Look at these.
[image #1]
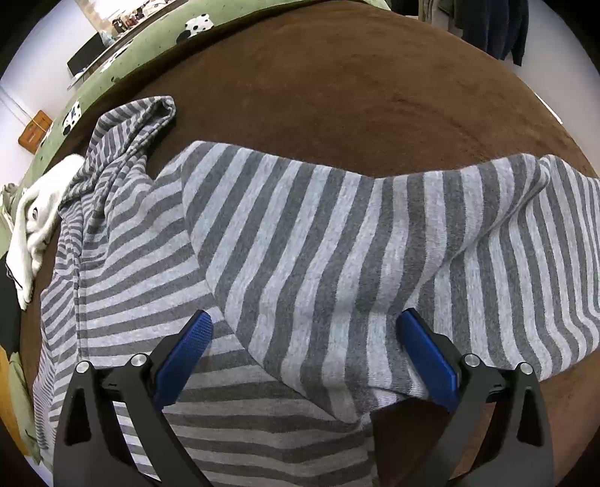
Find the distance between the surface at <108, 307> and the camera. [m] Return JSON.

{"answer_m": 0.137}

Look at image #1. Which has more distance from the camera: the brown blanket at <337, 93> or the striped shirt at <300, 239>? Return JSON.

{"answer": "brown blanket"}

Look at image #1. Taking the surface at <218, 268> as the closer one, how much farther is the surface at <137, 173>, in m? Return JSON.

{"answer_m": 0.047}

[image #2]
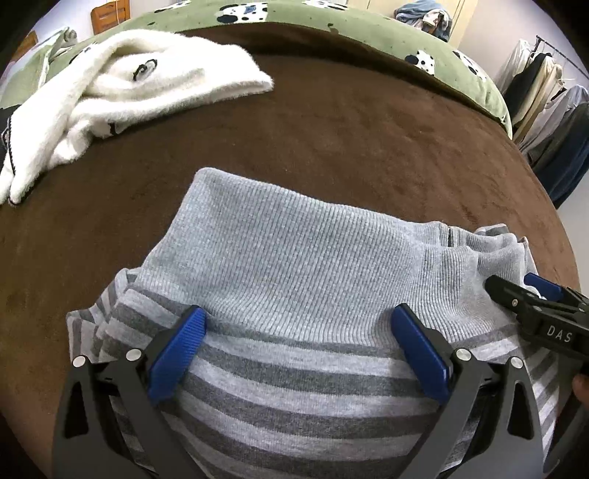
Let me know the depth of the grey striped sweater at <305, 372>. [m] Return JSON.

{"answer_m": 0.088}

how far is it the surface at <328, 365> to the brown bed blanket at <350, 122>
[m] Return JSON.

{"answer_m": 0.241}

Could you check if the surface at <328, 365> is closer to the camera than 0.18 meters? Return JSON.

{"answer": true}

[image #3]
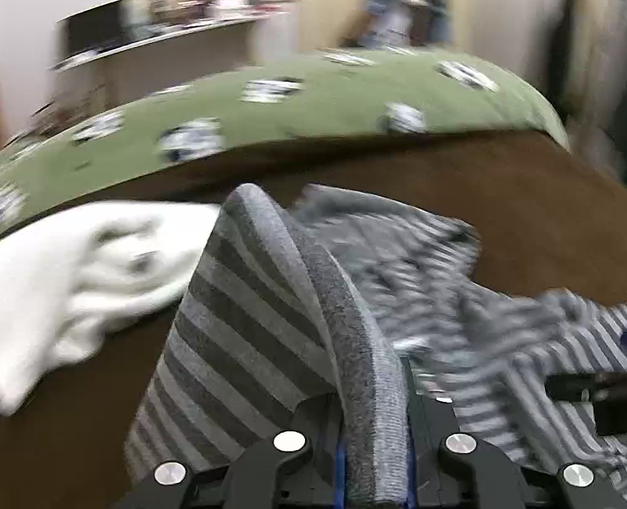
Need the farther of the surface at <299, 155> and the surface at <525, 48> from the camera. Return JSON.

{"answer": "surface at <525, 48>"}

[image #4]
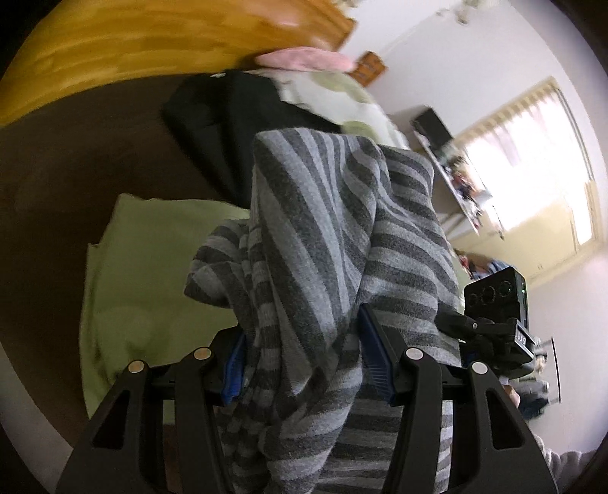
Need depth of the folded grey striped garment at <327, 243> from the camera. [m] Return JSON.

{"answer_m": 0.099}

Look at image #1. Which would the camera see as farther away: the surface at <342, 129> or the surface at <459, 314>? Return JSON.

{"answer": "surface at <342, 129>"}

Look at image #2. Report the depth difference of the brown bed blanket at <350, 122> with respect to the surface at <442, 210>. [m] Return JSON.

{"answer_m": 0.045}

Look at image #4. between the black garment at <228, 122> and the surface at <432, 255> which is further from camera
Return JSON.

{"answer": "black garment at <228, 122>"}

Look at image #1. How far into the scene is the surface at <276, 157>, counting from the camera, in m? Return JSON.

{"answer_m": 0.137}

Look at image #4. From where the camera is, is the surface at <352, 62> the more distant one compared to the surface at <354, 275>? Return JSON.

{"answer": true}

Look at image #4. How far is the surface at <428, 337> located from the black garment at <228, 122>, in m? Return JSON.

{"answer_m": 0.487}

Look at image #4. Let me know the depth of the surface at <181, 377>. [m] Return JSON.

{"answer_m": 0.063}

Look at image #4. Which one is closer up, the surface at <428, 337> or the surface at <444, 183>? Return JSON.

{"answer": "surface at <428, 337>"}

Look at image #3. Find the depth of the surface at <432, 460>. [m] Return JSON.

{"answer_m": 0.069}

